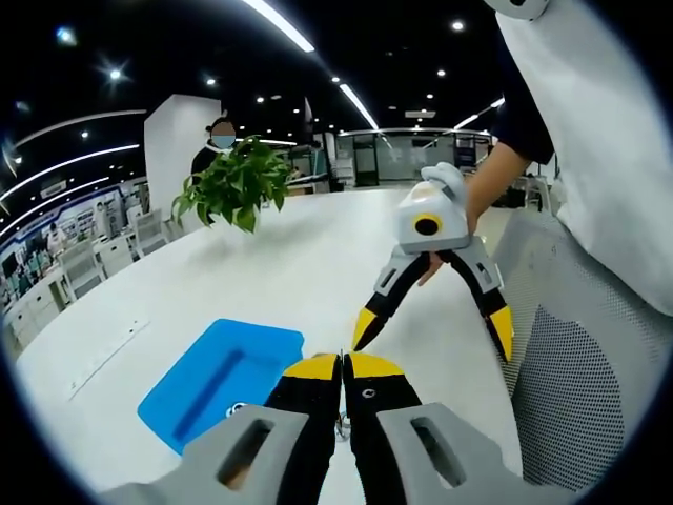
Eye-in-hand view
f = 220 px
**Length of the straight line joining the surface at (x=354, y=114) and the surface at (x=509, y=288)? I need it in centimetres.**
They're about 546.9 cm apart.

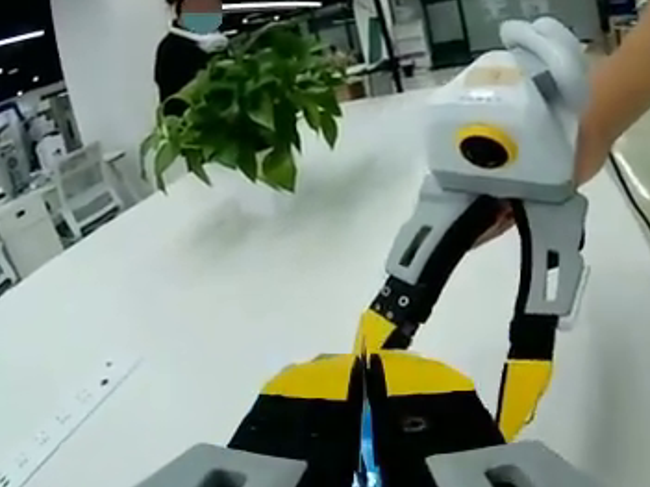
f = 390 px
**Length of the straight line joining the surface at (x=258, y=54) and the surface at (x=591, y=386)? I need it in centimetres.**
They're about 68.0 cm apart.

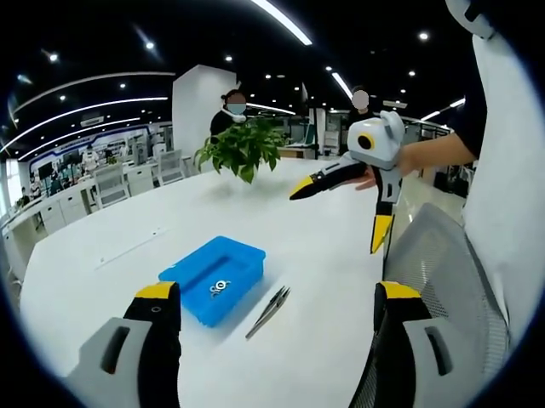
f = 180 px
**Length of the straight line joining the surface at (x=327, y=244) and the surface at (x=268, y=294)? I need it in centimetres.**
They're about 20.5 cm apart.

